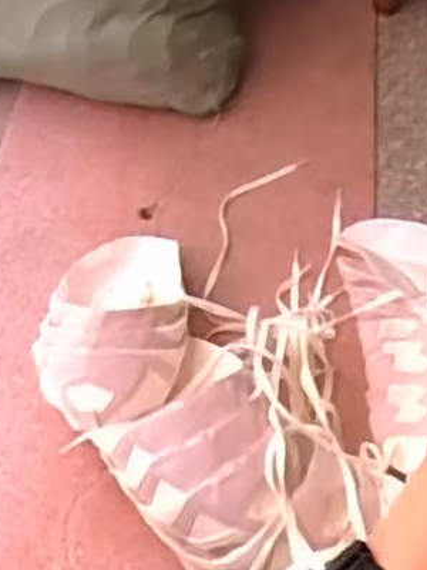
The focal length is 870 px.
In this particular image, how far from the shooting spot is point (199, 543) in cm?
79.4

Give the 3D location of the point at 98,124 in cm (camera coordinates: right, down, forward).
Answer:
(-15.7, -22.0, 118.3)

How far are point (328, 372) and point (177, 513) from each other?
265 mm

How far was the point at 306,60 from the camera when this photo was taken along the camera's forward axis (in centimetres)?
131.4

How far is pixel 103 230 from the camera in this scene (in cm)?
110.3

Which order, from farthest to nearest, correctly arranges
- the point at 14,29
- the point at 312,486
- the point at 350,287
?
the point at 14,29 > the point at 350,287 > the point at 312,486

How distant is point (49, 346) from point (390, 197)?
513 millimetres

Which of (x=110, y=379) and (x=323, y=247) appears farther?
(x=323, y=247)

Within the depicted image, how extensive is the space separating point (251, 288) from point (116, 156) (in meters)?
0.263

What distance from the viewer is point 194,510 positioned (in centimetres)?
78.2

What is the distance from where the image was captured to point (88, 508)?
0.912 metres

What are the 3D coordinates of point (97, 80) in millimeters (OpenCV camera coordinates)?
(-152, -267, 1122)

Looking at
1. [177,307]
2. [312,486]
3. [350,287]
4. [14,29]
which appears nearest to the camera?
[312,486]

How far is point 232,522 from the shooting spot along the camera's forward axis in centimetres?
77.7

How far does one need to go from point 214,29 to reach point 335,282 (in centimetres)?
37.9

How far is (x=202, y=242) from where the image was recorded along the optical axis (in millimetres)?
1106

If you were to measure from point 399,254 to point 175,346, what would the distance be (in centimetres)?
31.7

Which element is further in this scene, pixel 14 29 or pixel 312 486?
pixel 14 29

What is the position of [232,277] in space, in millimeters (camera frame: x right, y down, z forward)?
(23, -10, 1078)

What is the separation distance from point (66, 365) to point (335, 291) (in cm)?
37.1

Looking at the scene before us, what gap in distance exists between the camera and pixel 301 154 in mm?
1153

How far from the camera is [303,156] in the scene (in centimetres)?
115.2

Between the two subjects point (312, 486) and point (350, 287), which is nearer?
point (312, 486)
